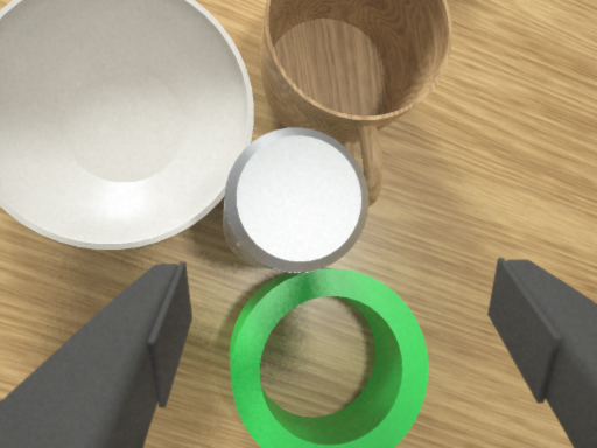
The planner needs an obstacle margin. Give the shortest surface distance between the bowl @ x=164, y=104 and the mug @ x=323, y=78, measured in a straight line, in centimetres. 0.8 centimetres
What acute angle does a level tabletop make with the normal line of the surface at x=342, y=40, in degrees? 90°
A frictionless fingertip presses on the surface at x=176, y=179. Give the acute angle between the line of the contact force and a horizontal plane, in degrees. 64°
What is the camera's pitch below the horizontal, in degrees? 80°
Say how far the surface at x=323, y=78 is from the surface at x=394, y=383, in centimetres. 18.6 centimetres
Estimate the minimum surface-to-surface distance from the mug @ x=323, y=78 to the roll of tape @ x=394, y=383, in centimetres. 3.5 centimetres
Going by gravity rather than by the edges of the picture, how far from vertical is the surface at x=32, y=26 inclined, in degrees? 37°
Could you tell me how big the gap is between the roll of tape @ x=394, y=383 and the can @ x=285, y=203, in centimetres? 0.6 centimetres
